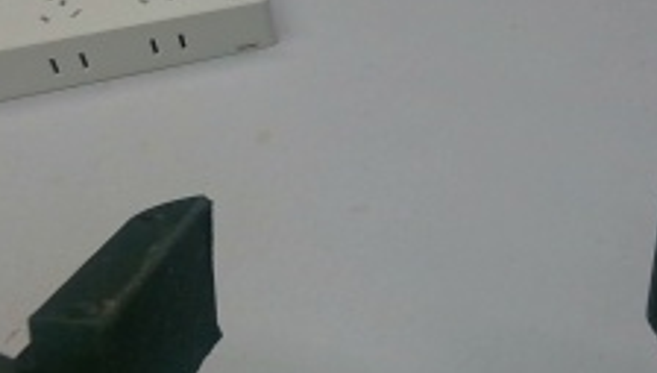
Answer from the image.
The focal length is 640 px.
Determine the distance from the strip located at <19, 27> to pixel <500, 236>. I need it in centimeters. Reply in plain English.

Roughly 23.1 centimetres in a straight line.

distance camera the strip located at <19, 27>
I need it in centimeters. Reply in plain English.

29.5 centimetres.

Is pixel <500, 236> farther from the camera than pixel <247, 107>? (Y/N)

N

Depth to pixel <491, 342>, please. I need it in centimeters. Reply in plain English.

The depth is 17.8 centimetres.

